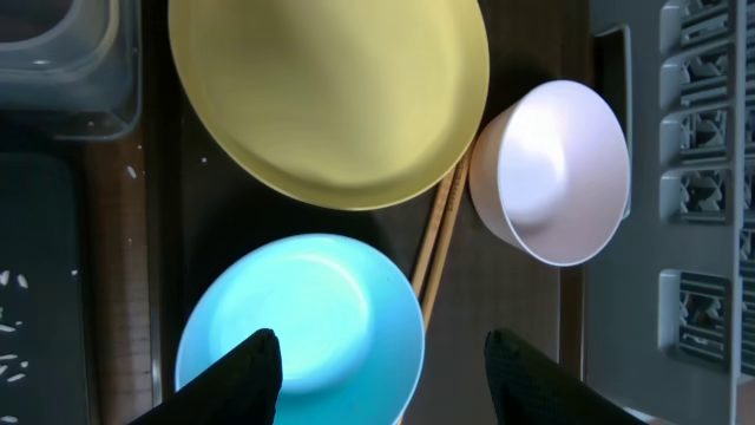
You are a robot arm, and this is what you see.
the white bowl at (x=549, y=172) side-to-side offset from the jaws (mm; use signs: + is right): 130
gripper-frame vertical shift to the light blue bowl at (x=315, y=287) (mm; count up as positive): -68
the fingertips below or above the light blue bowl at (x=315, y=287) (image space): below
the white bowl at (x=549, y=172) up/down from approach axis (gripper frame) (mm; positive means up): -30
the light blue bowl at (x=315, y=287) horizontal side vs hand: left
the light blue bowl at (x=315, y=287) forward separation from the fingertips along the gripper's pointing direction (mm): 115
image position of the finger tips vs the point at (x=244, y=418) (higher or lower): higher
